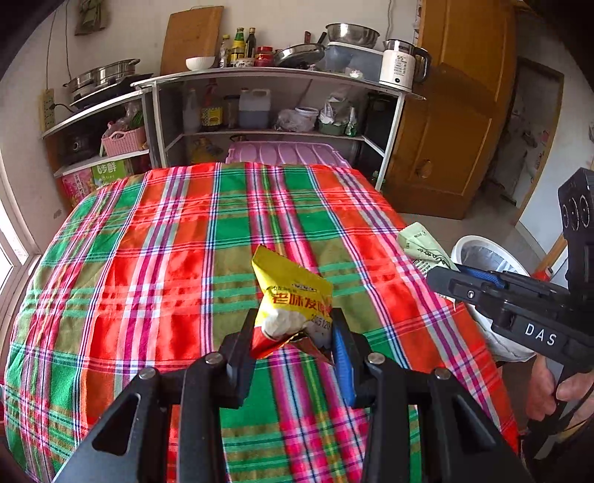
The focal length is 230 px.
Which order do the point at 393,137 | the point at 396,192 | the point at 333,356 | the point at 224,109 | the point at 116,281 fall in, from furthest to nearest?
1. the point at 396,192
2. the point at 224,109
3. the point at 393,137
4. the point at 116,281
5. the point at 333,356

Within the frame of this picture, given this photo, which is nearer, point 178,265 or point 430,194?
point 178,265

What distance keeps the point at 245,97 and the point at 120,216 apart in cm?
94.1

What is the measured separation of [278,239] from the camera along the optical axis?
265mm

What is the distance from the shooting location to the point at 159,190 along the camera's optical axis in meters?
0.313

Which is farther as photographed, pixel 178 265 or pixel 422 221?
pixel 422 221

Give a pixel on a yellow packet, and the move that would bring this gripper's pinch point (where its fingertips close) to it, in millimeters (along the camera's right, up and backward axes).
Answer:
(293, 297), offset (0, 15, 26)

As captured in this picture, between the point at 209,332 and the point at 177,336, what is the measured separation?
29 mm

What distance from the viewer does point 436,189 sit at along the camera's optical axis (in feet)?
3.903

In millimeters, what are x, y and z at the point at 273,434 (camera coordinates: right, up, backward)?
(-14, -124, -123)

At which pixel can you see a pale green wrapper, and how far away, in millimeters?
(423, 243), 137 millimeters

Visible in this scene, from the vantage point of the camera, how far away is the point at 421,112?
0.853 metres

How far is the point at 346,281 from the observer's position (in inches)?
8.96

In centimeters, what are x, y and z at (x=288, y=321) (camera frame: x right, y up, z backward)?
(-0.2, -2.8, -9.6)

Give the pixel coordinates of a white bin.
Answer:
(483, 253)

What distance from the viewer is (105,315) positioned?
0.163m

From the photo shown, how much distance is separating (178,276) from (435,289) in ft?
0.747

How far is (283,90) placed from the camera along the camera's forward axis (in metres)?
1.003

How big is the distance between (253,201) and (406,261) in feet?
0.729

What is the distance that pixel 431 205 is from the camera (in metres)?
1.272
